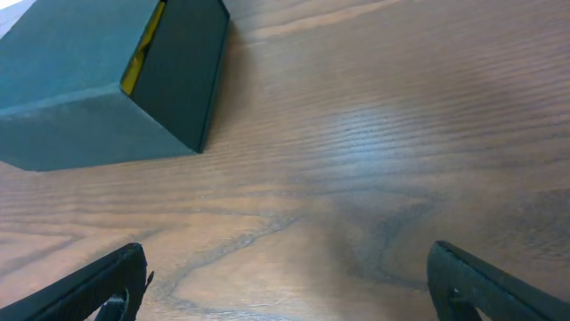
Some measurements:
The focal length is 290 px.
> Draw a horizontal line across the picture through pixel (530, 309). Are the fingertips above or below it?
In the picture, the fingertips are above pixel (530, 309).
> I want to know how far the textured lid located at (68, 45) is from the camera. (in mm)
It's about 219 millimeters away.
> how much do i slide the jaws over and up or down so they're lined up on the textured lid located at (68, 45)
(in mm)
Move 165 millimeters left and 59 millimeters up to align with the textured lid located at (68, 45).
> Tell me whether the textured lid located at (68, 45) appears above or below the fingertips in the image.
The textured lid located at (68, 45) appears above the fingertips in the image.
